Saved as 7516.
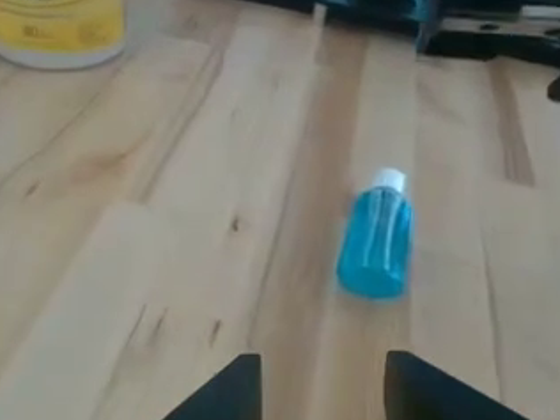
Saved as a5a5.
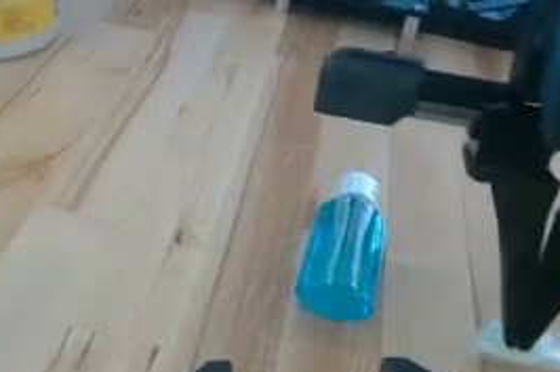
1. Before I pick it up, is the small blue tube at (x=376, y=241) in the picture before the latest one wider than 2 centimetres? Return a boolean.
True
